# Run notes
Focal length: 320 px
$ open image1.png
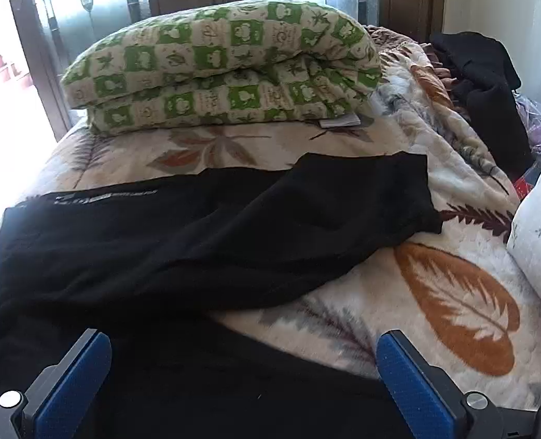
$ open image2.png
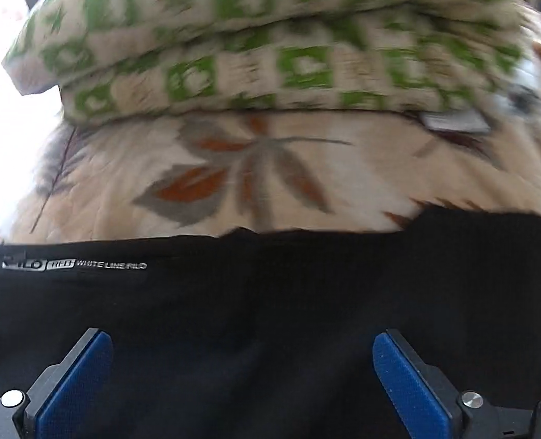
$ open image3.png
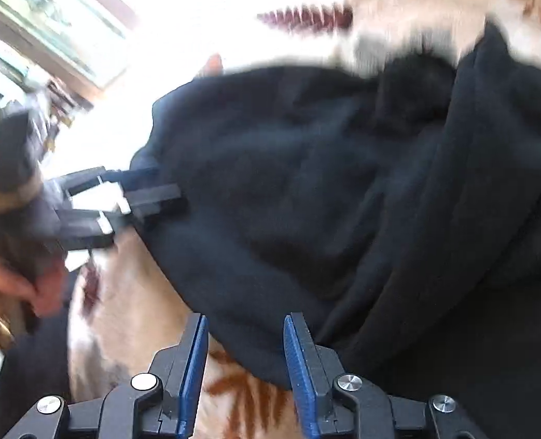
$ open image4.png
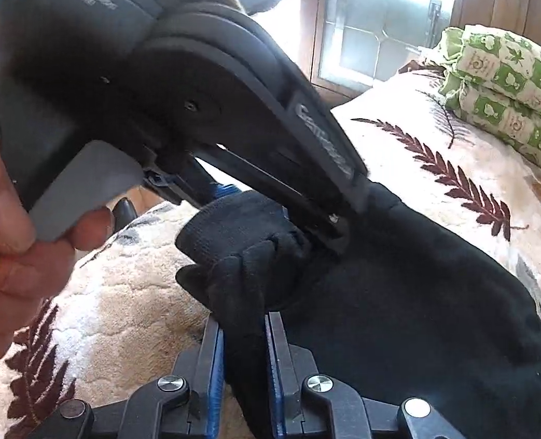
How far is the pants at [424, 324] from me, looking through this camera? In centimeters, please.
Roughly 15cm.
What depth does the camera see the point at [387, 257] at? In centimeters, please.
Roughly 18cm.
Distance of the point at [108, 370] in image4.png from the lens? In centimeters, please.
Roughly 14cm.
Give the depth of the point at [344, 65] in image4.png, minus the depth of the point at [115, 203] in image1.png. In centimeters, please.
91cm.
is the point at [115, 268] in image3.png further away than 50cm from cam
No.
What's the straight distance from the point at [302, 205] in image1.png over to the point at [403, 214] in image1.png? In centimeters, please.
Roughly 10cm.
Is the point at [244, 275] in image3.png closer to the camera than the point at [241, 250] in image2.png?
No.
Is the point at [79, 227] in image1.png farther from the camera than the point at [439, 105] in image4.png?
No.
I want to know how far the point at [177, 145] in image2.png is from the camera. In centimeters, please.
Roughly 21cm.
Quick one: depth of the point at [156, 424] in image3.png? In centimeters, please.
Roughly 6cm.
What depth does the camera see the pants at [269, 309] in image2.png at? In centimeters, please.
Roughly 14cm.
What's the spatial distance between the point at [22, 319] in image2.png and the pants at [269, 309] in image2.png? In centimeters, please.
Roughly 14cm.
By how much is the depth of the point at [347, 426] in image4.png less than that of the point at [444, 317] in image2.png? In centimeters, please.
6cm.
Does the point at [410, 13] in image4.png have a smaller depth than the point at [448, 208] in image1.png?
No.
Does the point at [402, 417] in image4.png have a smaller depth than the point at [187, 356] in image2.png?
Yes.
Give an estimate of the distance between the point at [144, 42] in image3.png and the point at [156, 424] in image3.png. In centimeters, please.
Roughly 218cm.
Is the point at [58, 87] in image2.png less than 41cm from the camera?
Yes.
